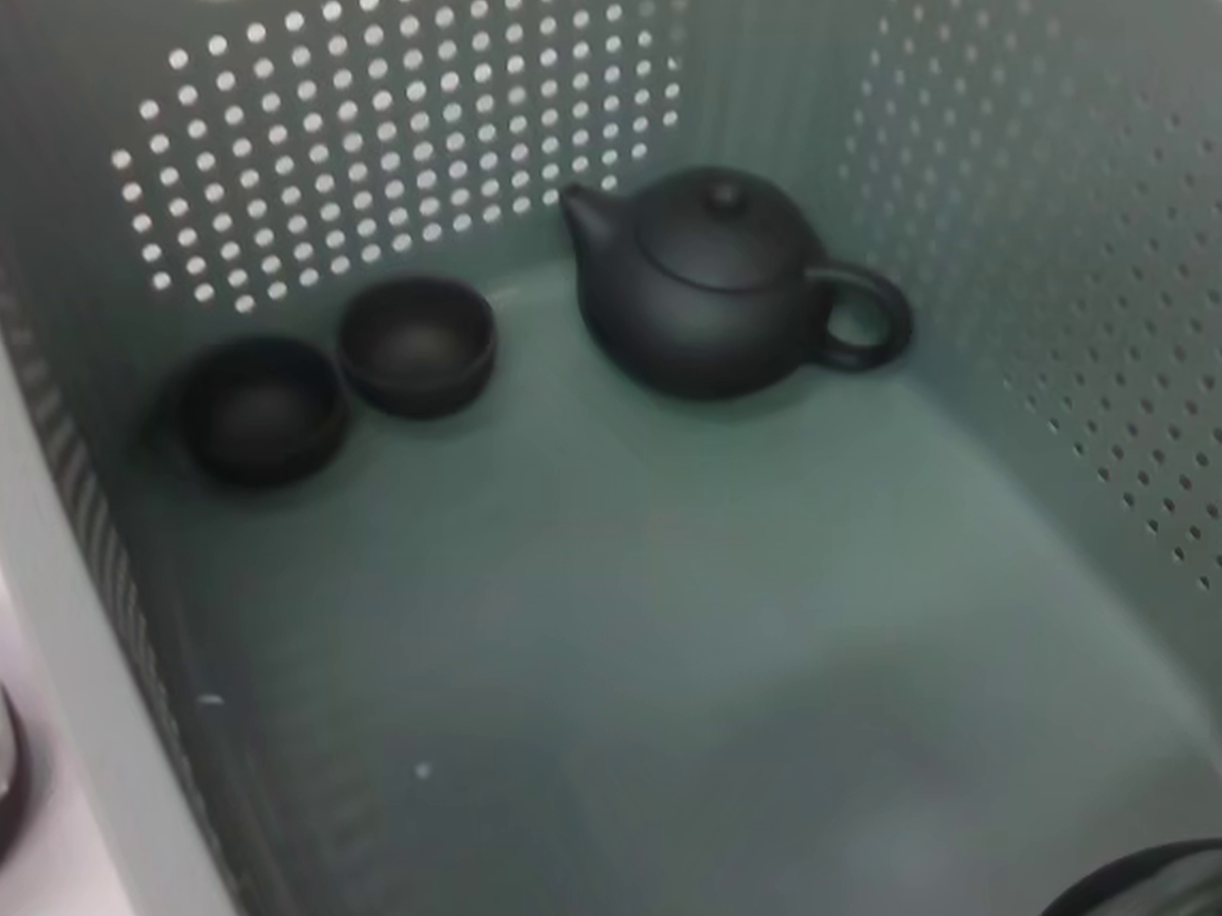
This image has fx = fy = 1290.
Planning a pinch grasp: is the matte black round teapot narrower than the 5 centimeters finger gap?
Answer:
no
